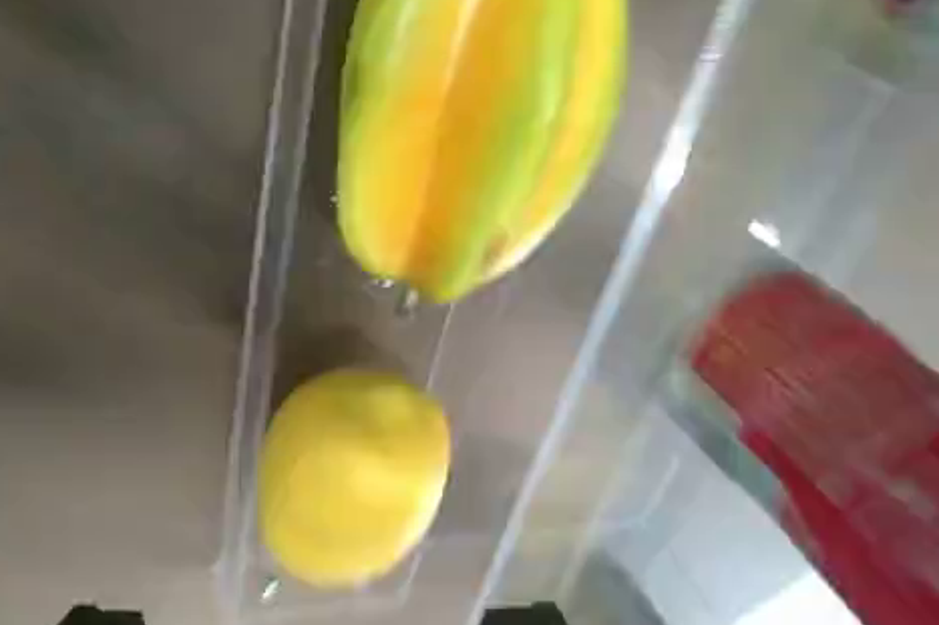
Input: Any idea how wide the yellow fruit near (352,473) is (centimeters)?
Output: Somewhere near 6.5 cm.
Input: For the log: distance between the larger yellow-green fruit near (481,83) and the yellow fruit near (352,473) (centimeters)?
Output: Around 12.5 cm, point to point.
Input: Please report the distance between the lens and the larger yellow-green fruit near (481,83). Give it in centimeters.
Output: The larger yellow-green fruit near (481,83) sits about 17.4 cm away.
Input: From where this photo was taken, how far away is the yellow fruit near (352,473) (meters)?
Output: That's 0.247 m.
